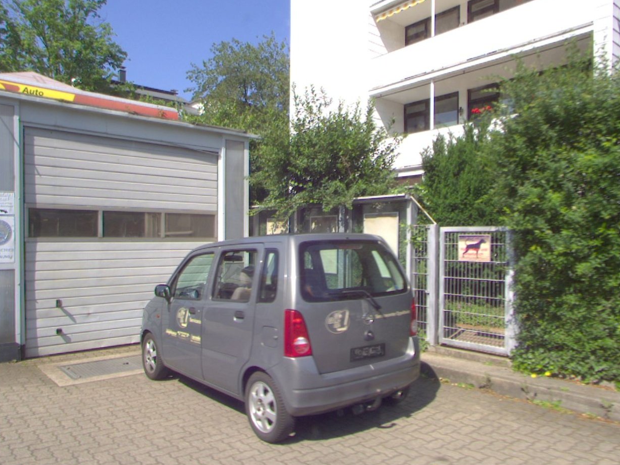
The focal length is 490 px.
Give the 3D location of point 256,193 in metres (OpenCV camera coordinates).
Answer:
(-1.16, -0.79, 10.48)

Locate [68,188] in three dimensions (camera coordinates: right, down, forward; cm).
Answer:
(-340, -59, 681)

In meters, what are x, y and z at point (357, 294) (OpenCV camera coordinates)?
(0.38, 0.48, 4.00)

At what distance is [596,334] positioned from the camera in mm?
4848

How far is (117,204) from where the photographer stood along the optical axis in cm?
730

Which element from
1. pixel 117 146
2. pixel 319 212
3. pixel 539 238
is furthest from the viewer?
pixel 319 212

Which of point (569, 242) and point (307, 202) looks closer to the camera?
point (569, 242)

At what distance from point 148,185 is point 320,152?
2714 mm

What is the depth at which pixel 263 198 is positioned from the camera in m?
9.57

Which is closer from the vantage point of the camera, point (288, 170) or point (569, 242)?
point (569, 242)

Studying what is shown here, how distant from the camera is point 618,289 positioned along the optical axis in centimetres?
466

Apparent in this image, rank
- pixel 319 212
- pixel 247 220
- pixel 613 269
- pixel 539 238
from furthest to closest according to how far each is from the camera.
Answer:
pixel 247 220 > pixel 319 212 > pixel 539 238 > pixel 613 269

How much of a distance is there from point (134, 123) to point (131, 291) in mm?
2464

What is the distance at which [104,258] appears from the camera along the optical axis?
23.5ft

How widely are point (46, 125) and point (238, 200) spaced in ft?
10.8

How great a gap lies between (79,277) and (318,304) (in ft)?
15.1

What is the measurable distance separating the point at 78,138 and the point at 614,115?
6.42m

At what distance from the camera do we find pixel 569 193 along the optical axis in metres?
4.71

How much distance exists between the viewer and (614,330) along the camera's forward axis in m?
4.74

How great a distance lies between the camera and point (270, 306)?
3.87 m

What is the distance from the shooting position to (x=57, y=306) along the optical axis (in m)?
6.70

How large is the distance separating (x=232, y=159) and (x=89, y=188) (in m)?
2.46

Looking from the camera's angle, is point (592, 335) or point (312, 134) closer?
point (592, 335)
